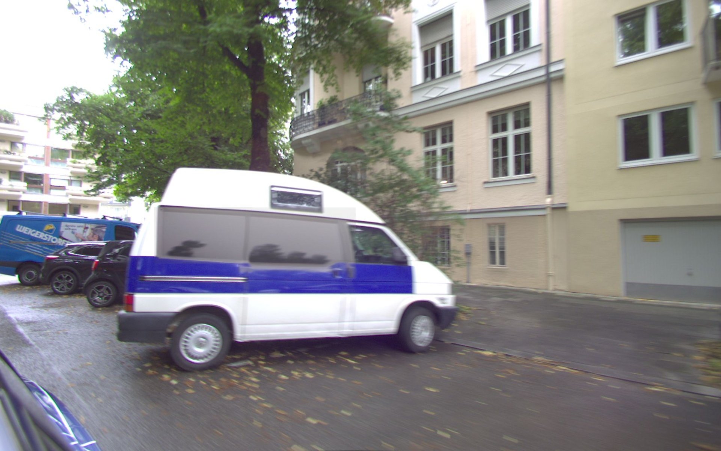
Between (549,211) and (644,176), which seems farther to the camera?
(549,211)

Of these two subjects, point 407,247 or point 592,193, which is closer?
point 407,247

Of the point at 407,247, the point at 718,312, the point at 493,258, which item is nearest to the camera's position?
the point at 407,247

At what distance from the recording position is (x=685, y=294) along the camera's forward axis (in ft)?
30.5

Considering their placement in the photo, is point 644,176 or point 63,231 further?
point 63,231

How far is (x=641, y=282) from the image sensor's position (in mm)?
9881

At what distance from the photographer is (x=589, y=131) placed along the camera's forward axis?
10.7 metres

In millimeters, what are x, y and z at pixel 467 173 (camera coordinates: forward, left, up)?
(13245, -3969, 1734)

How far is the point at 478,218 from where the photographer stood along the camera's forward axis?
1283 cm

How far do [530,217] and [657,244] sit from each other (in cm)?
317

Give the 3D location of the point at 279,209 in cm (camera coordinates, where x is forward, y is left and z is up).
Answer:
(478, 97, 19)

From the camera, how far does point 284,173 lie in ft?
16.3

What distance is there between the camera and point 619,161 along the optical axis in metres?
10.2

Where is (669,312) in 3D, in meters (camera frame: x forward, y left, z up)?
(9.51, -7.98, -2.19)

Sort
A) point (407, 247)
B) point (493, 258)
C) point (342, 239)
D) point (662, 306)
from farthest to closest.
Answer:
point (493, 258) > point (662, 306) > point (407, 247) > point (342, 239)

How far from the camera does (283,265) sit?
15.0 ft

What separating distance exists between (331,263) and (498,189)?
931 centimetres

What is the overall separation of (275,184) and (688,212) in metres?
10.2

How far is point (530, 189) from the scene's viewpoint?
11785 millimetres

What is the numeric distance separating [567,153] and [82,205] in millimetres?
45253

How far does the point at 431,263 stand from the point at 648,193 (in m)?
7.90

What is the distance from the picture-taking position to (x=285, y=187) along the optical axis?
16.1ft

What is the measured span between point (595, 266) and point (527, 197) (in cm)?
270
